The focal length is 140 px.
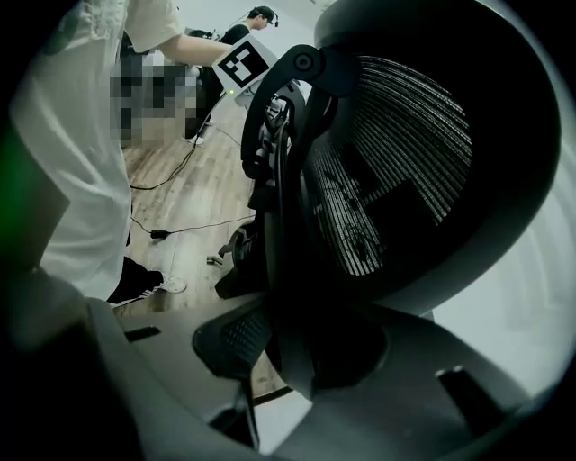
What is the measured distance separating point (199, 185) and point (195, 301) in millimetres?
960

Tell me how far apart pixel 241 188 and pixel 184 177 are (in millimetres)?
567

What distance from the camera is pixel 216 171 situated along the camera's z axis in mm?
1261

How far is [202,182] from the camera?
1115 millimetres

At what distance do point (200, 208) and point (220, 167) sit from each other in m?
0.583

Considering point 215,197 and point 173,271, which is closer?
point 173,271

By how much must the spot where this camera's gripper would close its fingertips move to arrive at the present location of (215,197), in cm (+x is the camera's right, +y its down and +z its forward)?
(-66.2, -33.1, 103.3)

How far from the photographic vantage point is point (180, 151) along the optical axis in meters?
1.084

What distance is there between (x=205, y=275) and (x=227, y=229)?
1.347ft

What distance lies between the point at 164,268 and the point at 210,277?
1.046 feet

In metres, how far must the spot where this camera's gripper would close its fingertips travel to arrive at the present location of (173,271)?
0.997

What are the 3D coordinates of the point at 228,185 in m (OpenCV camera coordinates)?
(-0.616, -0.437, 1.280)

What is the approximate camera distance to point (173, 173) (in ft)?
3.172

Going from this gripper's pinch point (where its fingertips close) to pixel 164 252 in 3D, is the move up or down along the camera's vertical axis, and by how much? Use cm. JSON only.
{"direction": "down", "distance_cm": 11.3}

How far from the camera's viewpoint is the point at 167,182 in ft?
2.979

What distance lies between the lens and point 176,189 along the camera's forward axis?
940 mm

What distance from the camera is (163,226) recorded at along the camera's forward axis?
2.553ft

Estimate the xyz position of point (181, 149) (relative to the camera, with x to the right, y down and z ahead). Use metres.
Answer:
(-1.139, -0.829, 1.099)

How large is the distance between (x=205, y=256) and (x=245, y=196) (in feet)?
2.347

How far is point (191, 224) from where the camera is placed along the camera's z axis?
917mm

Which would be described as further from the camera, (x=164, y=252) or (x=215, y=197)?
(x=215, y=197)

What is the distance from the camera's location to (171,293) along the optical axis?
651 millimetres

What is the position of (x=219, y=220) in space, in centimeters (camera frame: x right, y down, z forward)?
(-59.1, -6.7, 107.7)
